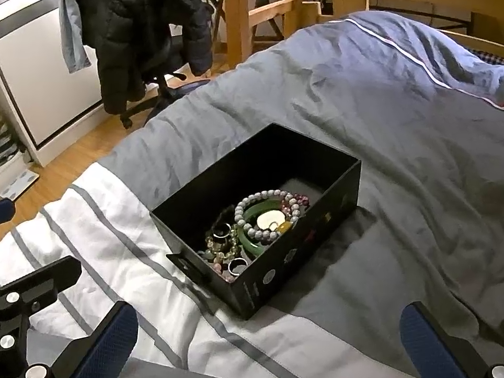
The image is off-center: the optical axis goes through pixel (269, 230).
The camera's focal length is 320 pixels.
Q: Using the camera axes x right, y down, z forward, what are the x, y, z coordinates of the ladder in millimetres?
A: (-3, -518, 701)
